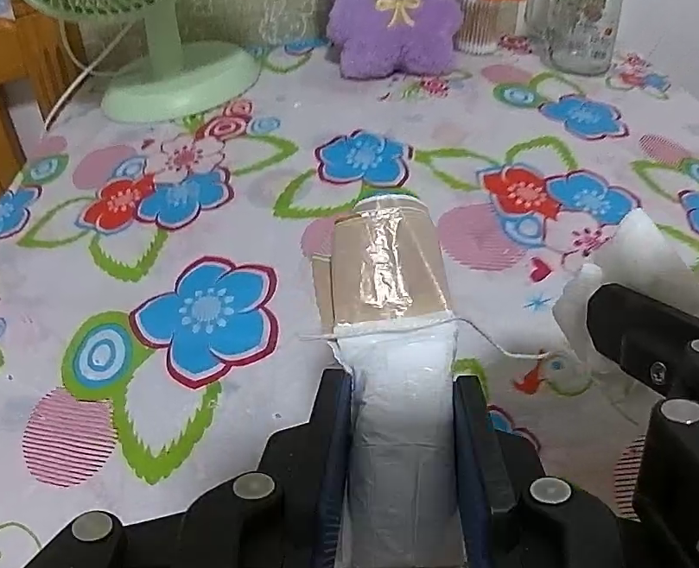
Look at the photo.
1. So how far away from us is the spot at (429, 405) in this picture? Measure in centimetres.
roughly 10.9 cm
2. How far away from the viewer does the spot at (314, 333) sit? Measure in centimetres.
roughly 28.0 cm
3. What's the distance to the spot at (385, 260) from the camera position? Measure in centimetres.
roughly 13.3 cm
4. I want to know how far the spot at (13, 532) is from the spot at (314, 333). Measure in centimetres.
roughly 19.1 cm
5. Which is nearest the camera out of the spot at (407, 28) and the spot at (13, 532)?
the spot at (13, 532)
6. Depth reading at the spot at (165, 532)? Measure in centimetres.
roughly 7.6 cm
